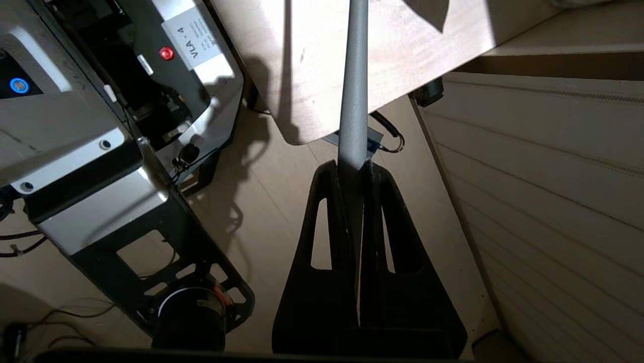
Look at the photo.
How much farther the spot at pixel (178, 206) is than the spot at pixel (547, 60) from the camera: 196 mm.
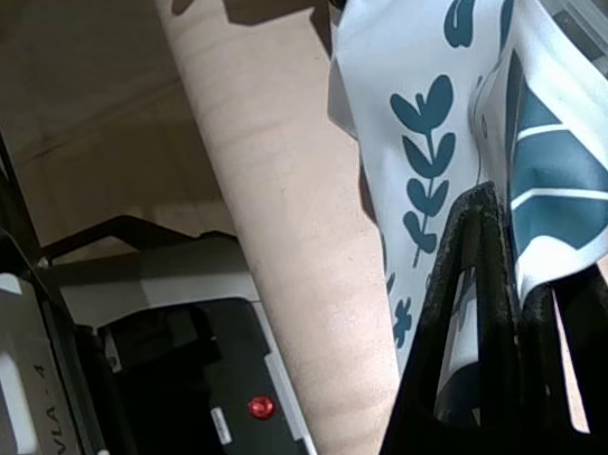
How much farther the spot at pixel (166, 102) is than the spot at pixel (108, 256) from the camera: 354 mm.
